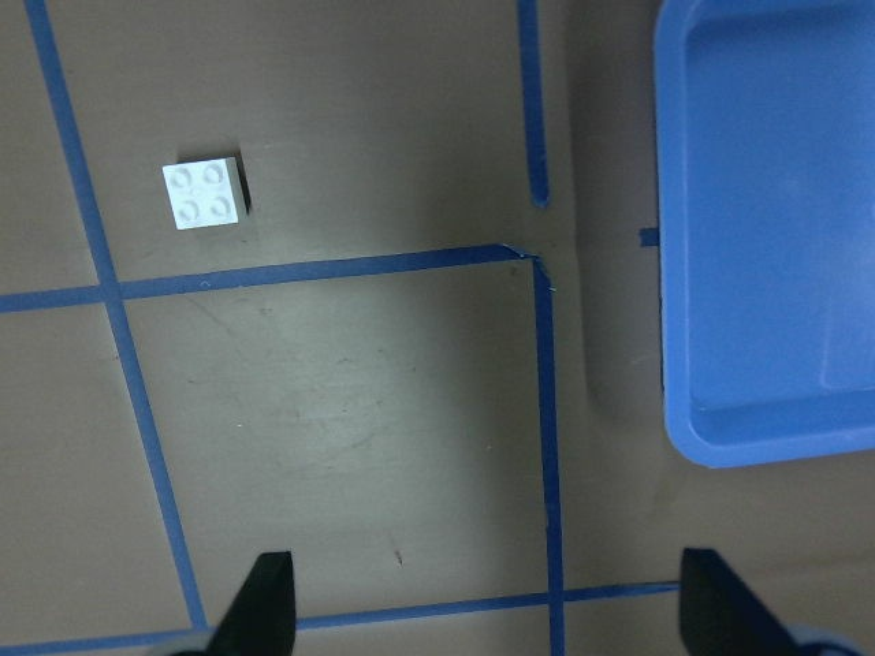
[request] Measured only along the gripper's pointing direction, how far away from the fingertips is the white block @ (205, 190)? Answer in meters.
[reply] 0.173
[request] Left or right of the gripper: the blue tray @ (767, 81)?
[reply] right
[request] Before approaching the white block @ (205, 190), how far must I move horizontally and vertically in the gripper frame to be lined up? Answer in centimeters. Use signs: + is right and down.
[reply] -13.3, -10.9
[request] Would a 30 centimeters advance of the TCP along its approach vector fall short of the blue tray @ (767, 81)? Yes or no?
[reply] no
